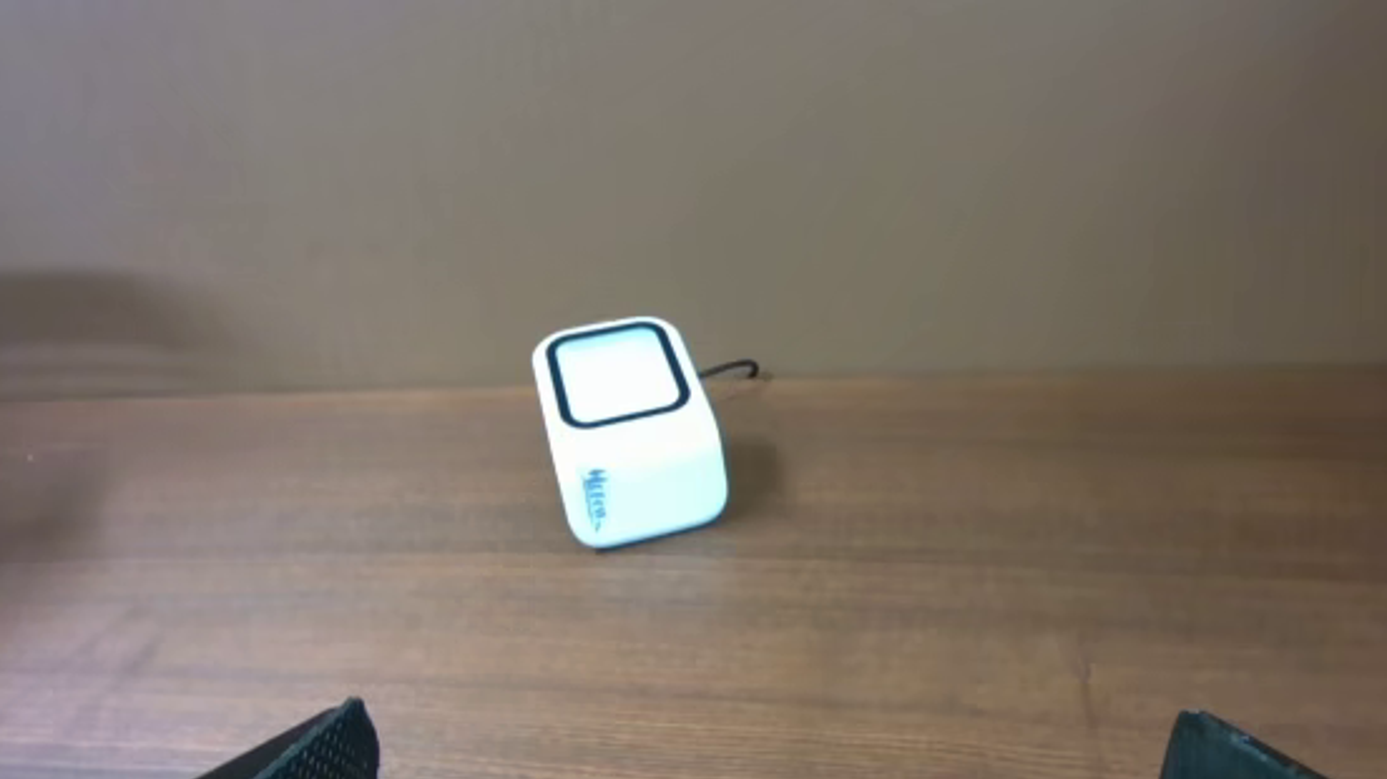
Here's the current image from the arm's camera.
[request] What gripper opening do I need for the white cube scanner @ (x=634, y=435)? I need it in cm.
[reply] 8.6 centimeters
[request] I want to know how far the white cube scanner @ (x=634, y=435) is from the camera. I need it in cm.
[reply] 43.0 centimeters
